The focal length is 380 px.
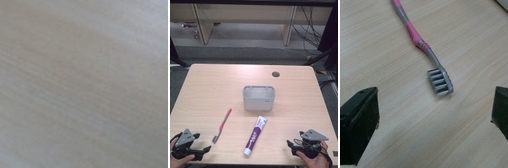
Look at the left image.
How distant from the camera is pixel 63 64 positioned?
6.62 inches

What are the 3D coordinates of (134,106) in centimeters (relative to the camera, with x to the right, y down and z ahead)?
(2.0, 0.9, 15.8)

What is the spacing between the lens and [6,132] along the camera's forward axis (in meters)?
0.144

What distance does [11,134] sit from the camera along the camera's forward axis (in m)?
0.144

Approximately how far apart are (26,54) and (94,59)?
1.18 inches

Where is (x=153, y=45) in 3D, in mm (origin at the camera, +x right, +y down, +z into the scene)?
(30, -17, 180)

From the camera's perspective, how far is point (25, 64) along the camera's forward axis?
166 millimetres

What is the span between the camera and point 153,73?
17.0 cm

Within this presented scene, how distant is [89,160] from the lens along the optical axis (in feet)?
0.462

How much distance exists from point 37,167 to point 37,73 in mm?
45

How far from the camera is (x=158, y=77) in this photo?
16.9cm

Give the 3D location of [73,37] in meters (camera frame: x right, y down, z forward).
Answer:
(-0.005, -0.021, 0.179)

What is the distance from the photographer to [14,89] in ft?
0.516

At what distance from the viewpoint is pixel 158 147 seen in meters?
0.147
